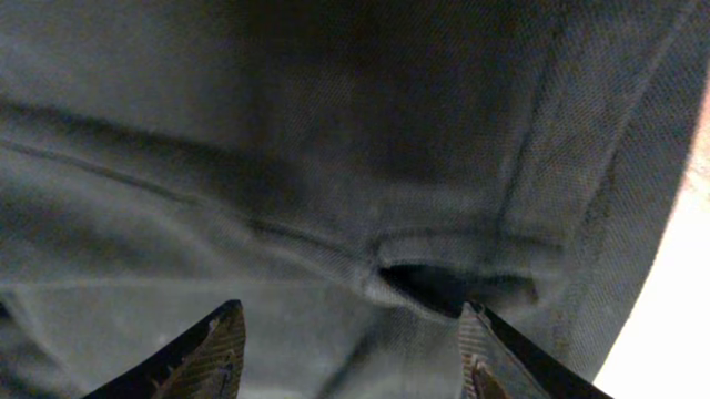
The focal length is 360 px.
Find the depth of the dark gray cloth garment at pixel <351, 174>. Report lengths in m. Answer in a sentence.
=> The dark gray cloth garment at pixel <351, 174> sits about 0.110 metres away.
